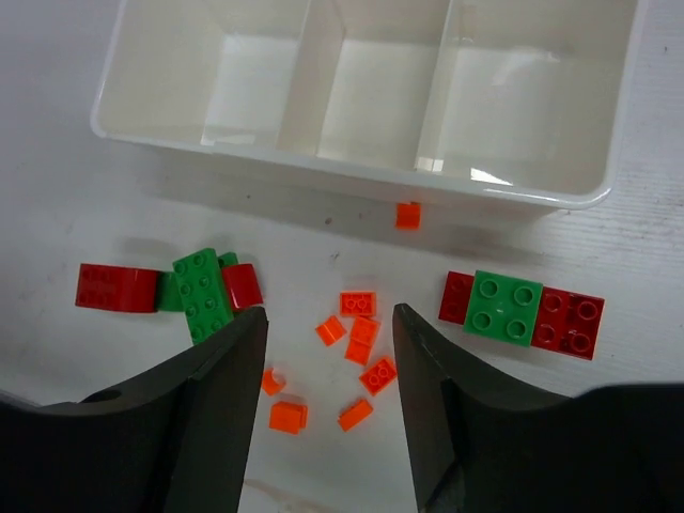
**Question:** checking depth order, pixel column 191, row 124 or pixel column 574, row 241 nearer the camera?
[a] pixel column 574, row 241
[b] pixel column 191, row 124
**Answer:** a

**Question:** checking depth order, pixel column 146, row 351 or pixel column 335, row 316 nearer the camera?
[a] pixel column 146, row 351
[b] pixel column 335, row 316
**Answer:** b

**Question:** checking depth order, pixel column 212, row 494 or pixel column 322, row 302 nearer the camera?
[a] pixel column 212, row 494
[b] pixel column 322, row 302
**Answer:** a

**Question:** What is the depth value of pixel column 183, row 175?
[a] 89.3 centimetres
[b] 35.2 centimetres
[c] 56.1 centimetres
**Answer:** b

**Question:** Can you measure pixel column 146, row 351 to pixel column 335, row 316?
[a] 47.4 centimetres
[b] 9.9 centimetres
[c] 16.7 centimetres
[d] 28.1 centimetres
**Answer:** c

